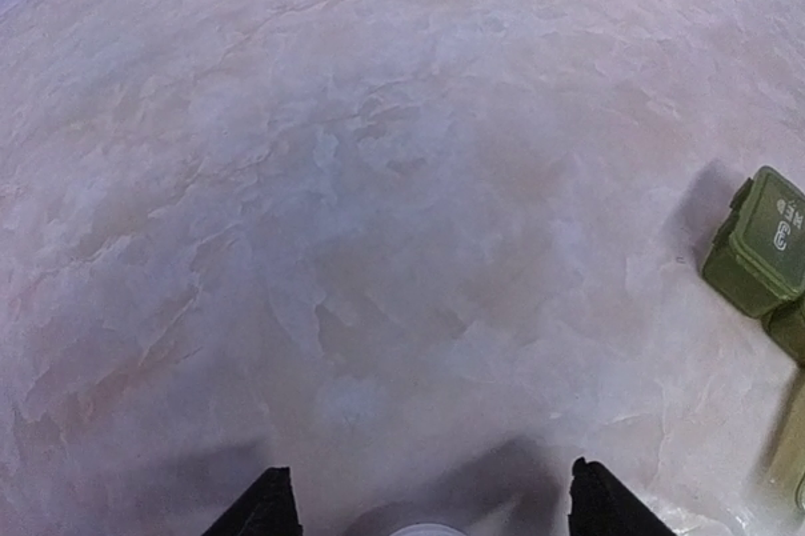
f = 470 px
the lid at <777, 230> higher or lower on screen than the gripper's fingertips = higher
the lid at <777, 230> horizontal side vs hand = right
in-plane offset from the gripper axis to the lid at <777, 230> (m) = right 0.100, up 0.046
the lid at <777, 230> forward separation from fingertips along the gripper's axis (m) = 0.039
